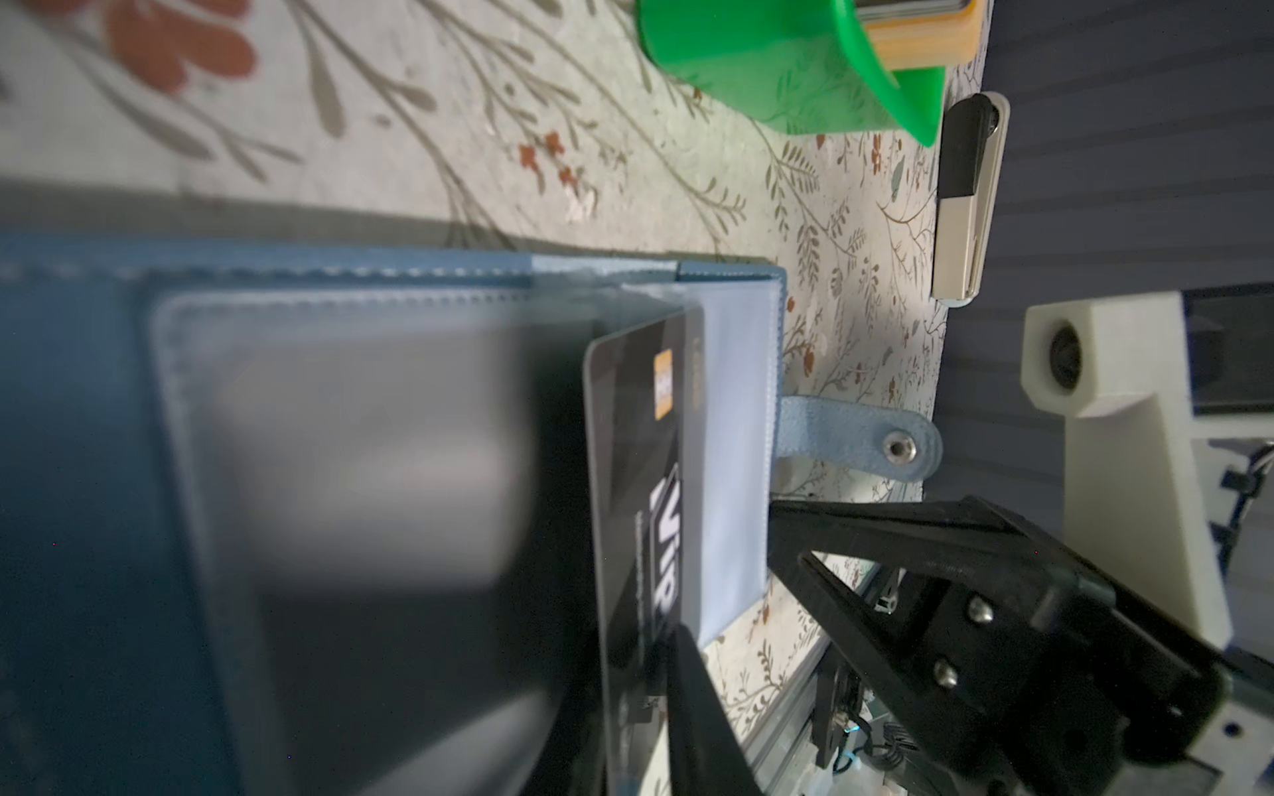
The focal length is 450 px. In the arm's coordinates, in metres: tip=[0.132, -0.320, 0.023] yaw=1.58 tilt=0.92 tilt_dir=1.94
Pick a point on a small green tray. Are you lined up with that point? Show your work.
Small green tray: at (780, 59)
Where the gripper would land if it went straight down: (633, 657)
Gap right in the image: about 0.021 m
Gap up in the image: about 0.109 m
Image right, in the arm's axes = (cos(yaw), sin(yaw)) = (cos(1.58), sin(1.58)) = (-0.009, 1.000)
Image up, in the arm's axes = (-sin(yaw), cos(yaw)) = (-1.000, -0.009)
Move = gap right * image right + gap up * image up = 0.021 * (-0.009, 1.000) + 0.109 * (-1.000, -0.009) = (-0.109, 0.020) m
Goal = tip + move = (0.132, -0.320) + (-0.109, 0.020) = (0.023, -0.300) m
Length of the move = sqrt((-0.109)^2 + 0.020^2) = 0.111 m
Lined up (within 0.02 m)? 0.111 >= 0.02, so no
